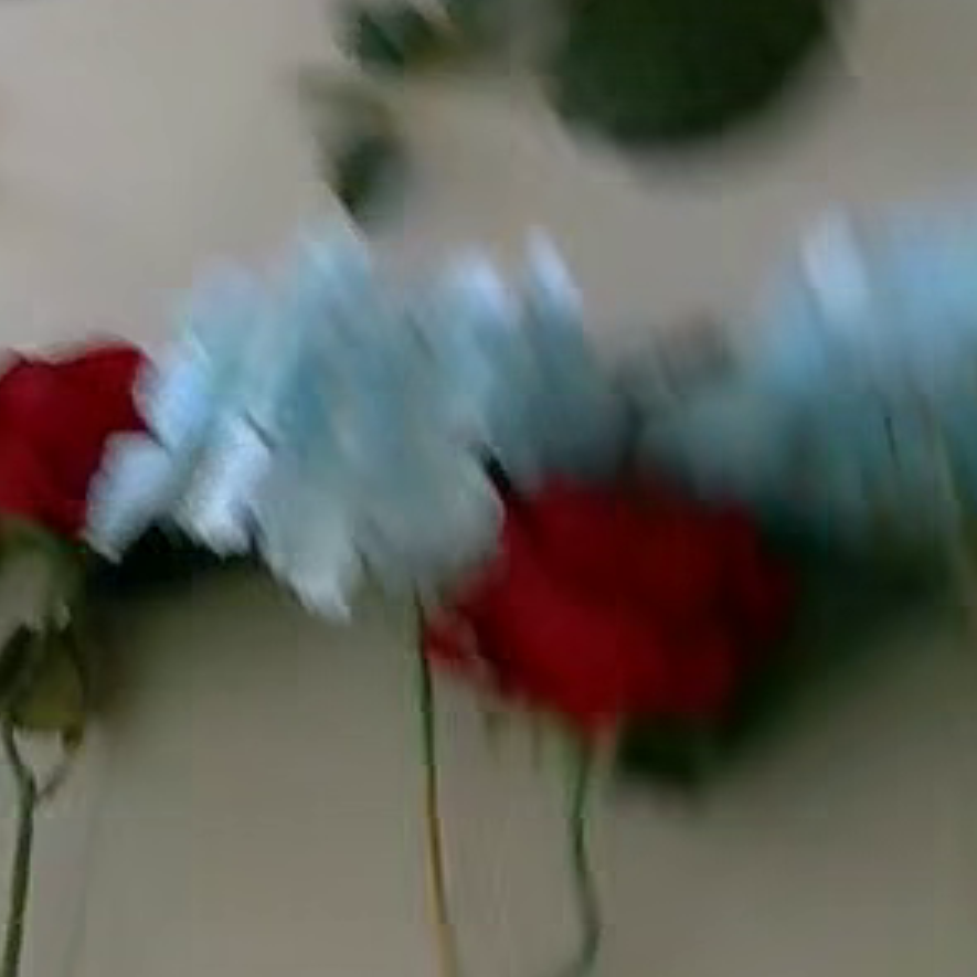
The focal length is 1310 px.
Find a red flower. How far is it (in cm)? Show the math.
Location: (584, 607)
Opposite edges: (566, 719), (666, 491)
Apparent size = √((666 − 566)² + (719 − 491)²) = 249 px
Physical size ≈ 6.1 cm
Depth = focal length × physical size ÷ apparent size = 1310 × 6.1 ÷ 249 = 32.1 cm
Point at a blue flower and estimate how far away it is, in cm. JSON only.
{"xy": [336, 415], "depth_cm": 32.4}
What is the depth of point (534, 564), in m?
0.318
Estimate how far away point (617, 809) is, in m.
0.358
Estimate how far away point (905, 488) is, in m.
0.321
